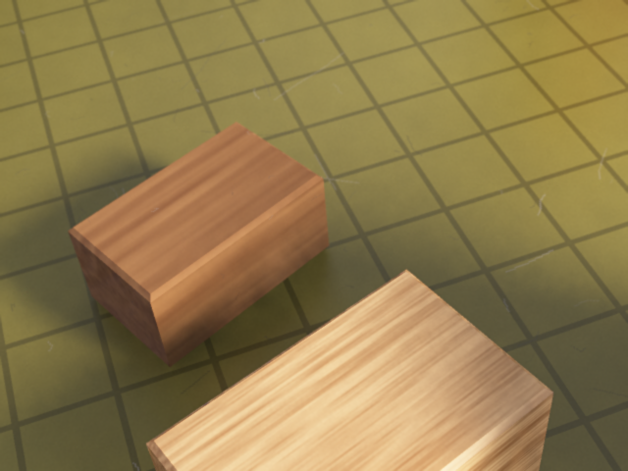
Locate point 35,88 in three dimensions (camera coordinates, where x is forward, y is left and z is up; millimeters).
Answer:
(345, 99, 52)

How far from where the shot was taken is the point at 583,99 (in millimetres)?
319

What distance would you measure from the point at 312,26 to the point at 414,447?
0.705 feet

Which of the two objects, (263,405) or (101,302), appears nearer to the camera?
(263,405)

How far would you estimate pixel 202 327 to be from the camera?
256 millimetres

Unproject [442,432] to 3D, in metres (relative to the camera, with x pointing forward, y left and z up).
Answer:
(0.181, -0.024, -0.037)

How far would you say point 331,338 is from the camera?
0.650ft

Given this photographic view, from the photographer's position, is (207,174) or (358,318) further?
(207,174)

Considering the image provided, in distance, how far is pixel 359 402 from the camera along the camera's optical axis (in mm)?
187

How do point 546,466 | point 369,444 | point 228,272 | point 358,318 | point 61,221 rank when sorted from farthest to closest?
point 61,221, point 228,272, point 546,466, point 358,318, point 369,444

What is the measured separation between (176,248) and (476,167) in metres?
0.104

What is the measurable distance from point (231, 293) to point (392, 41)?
13.5 centimetres

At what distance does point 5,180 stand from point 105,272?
0.082m

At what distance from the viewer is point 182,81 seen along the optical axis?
0.341m

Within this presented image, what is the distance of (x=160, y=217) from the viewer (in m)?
0.254

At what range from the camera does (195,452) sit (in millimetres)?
182

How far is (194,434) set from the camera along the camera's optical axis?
0.185 metres
